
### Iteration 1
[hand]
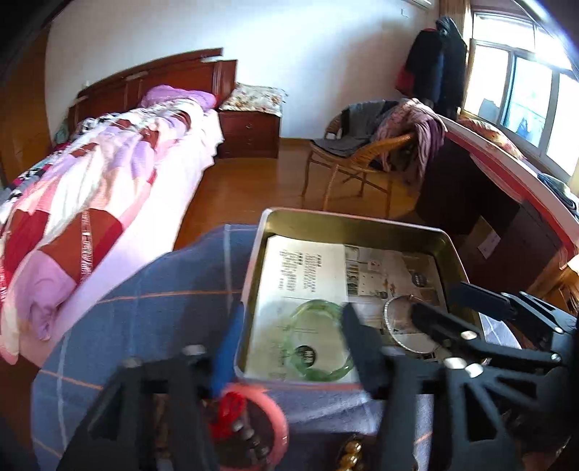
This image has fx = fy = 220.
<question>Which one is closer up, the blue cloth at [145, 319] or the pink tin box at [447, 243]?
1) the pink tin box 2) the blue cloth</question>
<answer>2)</answer>
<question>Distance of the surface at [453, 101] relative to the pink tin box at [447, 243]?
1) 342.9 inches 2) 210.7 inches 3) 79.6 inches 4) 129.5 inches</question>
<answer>3)</answer>
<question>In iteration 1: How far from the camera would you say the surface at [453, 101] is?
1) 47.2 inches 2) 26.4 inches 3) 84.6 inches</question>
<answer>1)</answer>
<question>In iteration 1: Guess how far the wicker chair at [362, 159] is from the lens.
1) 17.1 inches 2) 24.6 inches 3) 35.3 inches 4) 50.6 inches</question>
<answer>3)</answer>

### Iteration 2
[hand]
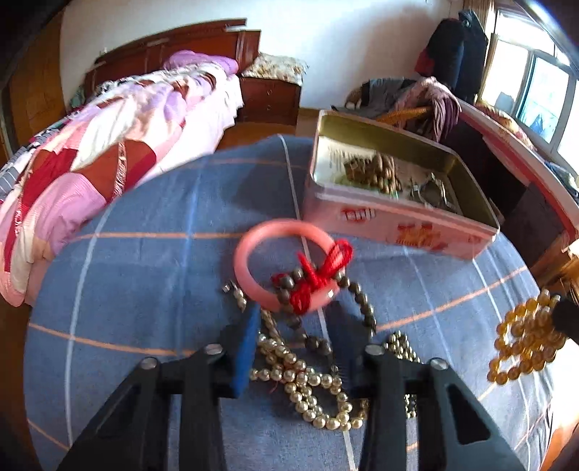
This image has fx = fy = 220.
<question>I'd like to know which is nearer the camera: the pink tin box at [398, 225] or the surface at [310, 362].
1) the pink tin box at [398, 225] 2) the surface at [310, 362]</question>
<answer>2)</answer>
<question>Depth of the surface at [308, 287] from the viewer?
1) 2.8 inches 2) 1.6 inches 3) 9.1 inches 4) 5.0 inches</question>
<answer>4)</answer>
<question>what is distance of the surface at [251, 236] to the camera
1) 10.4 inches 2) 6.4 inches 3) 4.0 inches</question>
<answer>2)</answer>

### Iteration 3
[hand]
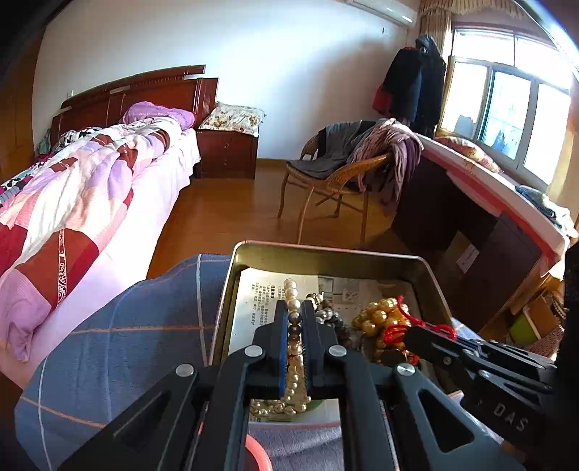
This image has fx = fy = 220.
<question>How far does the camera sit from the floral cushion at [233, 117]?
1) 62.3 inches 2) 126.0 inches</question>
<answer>1)</answer>
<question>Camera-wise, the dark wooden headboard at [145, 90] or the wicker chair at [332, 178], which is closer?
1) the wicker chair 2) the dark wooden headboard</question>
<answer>1)</answer>
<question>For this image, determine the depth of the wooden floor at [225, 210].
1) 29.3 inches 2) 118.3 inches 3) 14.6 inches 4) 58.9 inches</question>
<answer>4)</answer>
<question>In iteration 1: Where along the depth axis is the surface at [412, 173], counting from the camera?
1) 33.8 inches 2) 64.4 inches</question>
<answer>1)</answer>
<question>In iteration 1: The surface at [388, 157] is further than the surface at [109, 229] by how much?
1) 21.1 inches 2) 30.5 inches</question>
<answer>1)</answer>

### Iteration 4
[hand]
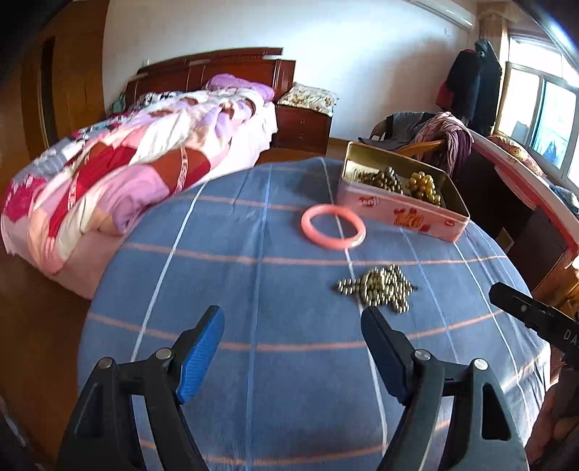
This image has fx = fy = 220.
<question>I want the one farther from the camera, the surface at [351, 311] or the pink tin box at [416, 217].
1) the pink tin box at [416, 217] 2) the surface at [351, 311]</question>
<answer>1)</answer>
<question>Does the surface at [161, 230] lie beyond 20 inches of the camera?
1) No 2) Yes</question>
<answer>1)</answer>
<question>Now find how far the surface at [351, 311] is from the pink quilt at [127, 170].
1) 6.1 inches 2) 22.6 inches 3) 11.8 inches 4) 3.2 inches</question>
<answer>2)</answer>
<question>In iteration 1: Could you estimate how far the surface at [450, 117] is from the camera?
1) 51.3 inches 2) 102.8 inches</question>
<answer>1)</answer>
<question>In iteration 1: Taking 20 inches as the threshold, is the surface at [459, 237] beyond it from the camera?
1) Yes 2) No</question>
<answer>1)</answer>

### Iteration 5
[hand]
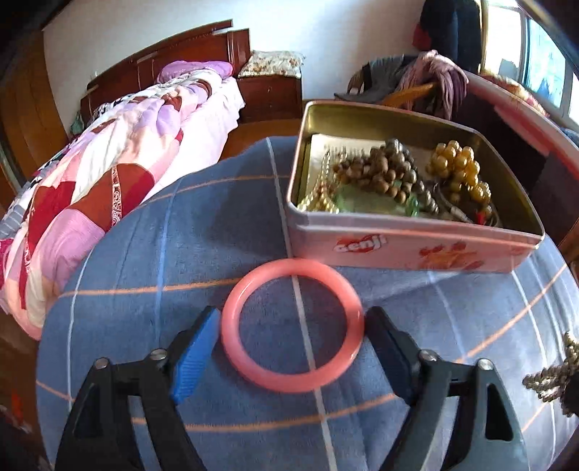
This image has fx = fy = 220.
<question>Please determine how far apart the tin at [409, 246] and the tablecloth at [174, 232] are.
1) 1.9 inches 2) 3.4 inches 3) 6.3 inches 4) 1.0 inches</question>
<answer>3)</answer>
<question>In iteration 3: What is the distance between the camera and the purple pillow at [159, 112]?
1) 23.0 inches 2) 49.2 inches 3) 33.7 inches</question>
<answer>2)</answer>
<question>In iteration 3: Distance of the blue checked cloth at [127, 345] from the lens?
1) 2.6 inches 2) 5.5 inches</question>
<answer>2)</answer>
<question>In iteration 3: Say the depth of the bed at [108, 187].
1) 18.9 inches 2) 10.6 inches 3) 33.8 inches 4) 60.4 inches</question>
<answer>1)</answer>
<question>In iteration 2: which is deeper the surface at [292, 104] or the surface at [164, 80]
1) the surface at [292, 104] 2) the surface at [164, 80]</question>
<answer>1)</answer>
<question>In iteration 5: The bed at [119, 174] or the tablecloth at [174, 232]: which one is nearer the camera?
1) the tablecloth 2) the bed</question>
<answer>1)</answer>
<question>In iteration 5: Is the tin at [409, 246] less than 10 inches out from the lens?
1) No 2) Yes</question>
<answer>2)</answer>
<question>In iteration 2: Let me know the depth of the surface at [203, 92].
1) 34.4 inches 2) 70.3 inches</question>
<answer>1)</answer>
